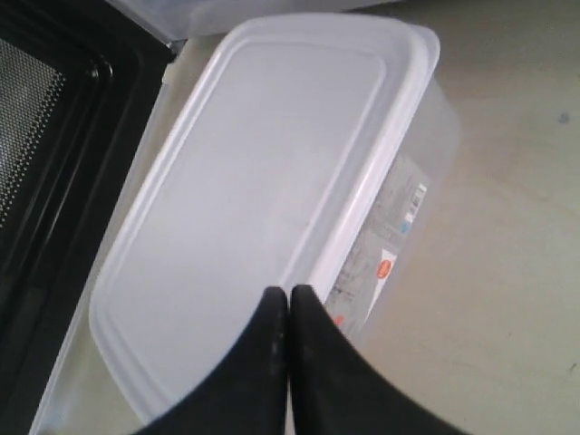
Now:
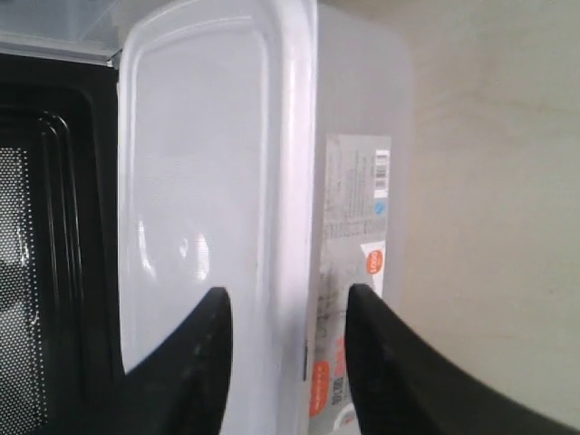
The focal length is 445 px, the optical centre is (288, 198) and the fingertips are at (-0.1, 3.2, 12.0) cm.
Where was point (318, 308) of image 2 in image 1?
[337, 279]
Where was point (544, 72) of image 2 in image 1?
[555, 177]
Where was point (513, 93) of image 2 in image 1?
[528, 184]
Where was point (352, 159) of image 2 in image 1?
[406, 180]
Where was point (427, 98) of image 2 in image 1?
[459, 168]
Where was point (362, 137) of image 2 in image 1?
[417, 168]
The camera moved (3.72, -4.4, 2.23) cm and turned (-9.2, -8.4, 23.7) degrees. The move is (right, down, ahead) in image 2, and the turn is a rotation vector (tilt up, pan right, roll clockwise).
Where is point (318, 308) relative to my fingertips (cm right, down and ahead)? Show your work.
Match in image 1: (337, 279)
Lens distortion: small
Without the rotation = (337, 279) rotated by (9.2, 8.4, -23.7) degrees = (417, 170)
Parallax in y = 170 - 308 = -138 px
Pixels from centre = 170 - 198 = -28 px
Depth = (focal length * move down - pixels from centre * move ahead) / parallax = (445 * (-4.4) - (-28) * 2.23) / (-138) = (-1958 - (-62.44)) / (-138) = -1895.56 / (-138) = 13.7 cm
Right of the camera = (x - centre x) * depth / focal length = (318 - 288) * 13.7 / 445 = 0.9 cm
Down from the camera = (y - centre y) * depth / focal length = (308 - 198) * 13.7 / 445 = 3.4 cm
From the fingertips = (right, down, depth) - fingertips = (0.9, 3.4, 13.7) - (-0.1, 3.2, 12.0) = (1.0, 0.2, 1.7) cm
If I closed now, would that point be between the fingertips? no
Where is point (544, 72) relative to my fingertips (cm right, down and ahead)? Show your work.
Match in image 1: (555, 177)
Lens distortion: small
Without the rotation = (555, 177) rotated by (9.2, 8.4, -23.7) degrees = (613, -38)
Parallax in y = -38 - 72 = -110 px
Pixels from centre = -38 - 198 = -236 px
Depth = (focal length * move down - pixels from centre * move ahead) / parallax = (445 * (-4.4) - (-236) * 2.23) / (-110) = (-1958 - (-526.28)) / (-110) = -1431.72 / (-110) = 13.0 cm
Right of the camera = (x - centre x) * depth / focal length = (544 - 288) * 13.0 / 445 = 7.5 cm
Down from the camera = (y - centre y) * depth / focal length = (72 - 198) * 13.0 / 445 = -3.7 cm
From the fingertips = (right, down, depth) - fingertips = (7.5, -3.7, 13.0) - (-0.1, 3.2, 12.0) = (7.6, -6.9, 1.0) cm
If I closed now, would that point be between the fingertips? no
